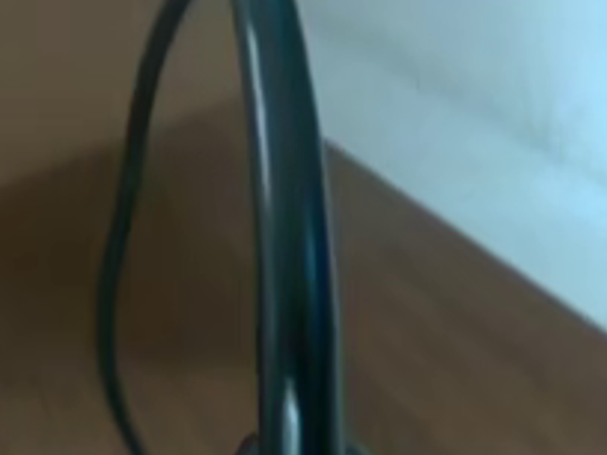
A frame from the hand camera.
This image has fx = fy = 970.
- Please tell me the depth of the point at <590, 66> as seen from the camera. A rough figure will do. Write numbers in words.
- fifty-eight centimetres
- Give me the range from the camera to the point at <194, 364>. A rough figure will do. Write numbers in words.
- sixty-eight centimetres
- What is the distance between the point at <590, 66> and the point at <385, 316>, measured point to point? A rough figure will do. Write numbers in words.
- twenty-three centimetres
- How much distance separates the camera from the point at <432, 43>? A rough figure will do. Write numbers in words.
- seventy-one centimetres
